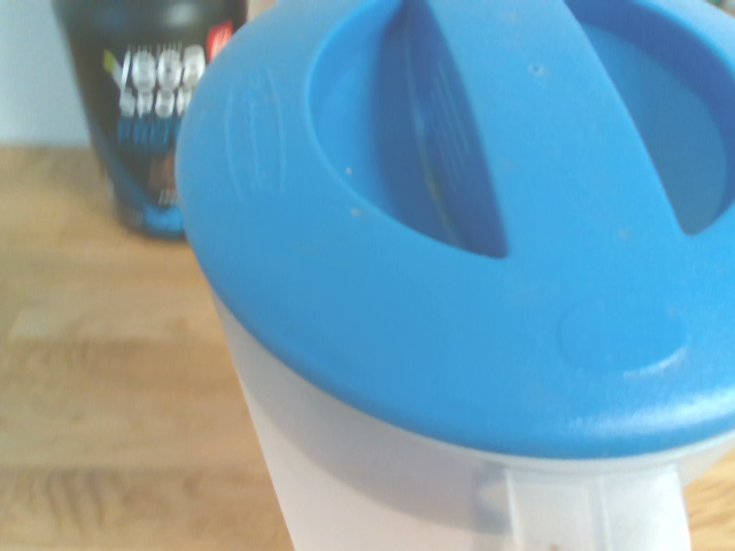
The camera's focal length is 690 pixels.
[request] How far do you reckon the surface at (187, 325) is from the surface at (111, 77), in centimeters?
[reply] 17.8 cm
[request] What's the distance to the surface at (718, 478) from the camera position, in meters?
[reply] 0.443 m
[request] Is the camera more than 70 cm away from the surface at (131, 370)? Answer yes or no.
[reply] No
